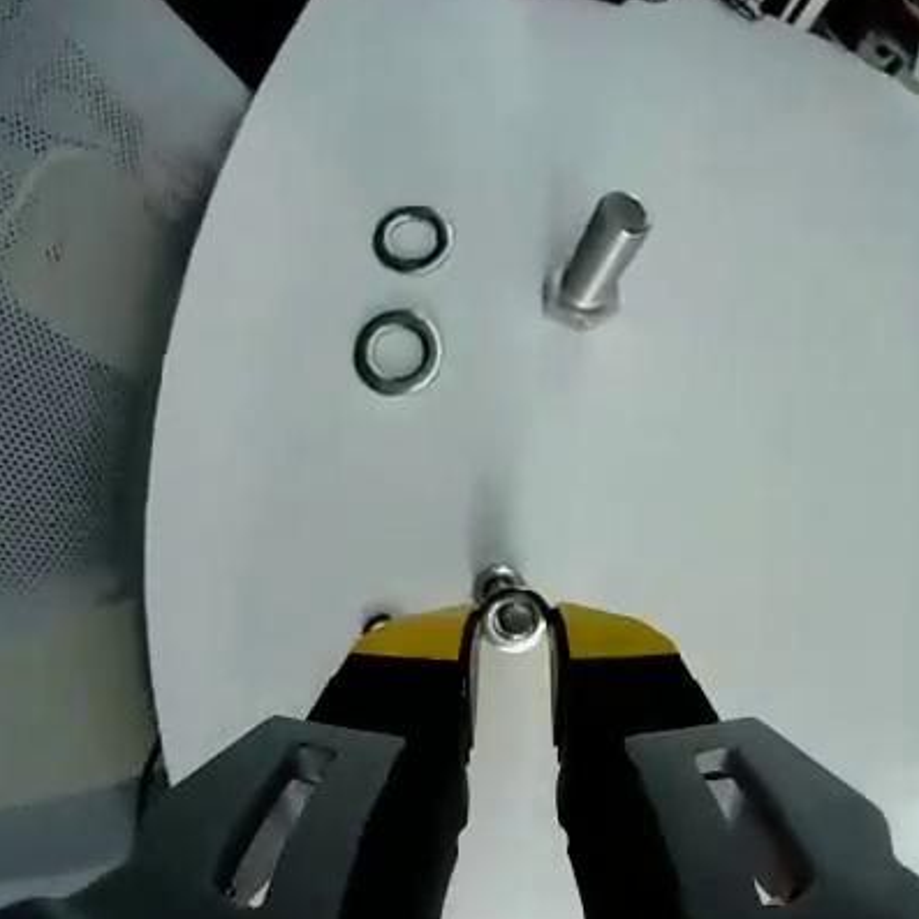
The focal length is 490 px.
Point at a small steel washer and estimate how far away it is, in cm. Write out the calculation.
Position in the image: (399, 216)
Endpoints: (373, 239), (452, 239)
Size in pixels = 452 - 373 = 79 px
Actual size: about 3.6 cm
Depth = focal length * actual size / size in pixels = 490 * 3.6 / 79 = 22.3 cm
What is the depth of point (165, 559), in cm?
16.7
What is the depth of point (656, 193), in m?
0.232
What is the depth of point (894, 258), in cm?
24.7
